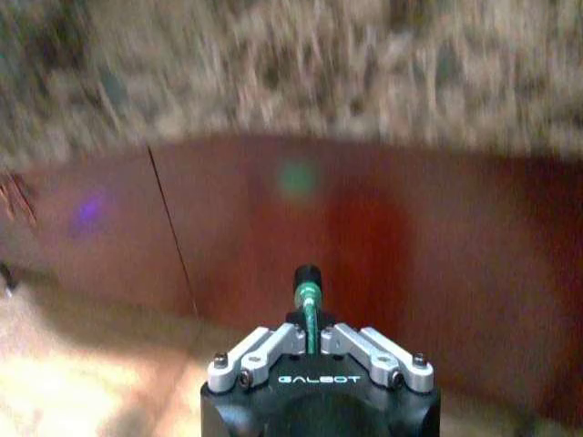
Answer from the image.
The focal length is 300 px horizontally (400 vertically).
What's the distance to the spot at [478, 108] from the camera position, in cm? Roughly 26 cm
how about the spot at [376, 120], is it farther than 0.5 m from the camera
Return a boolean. False
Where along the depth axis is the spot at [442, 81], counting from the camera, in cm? Roughly 25 cm
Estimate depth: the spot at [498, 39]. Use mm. Roughly 230 mm
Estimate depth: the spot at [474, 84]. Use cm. Roughly 25 cm
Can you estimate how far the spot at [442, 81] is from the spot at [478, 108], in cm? Roughly 4 cm
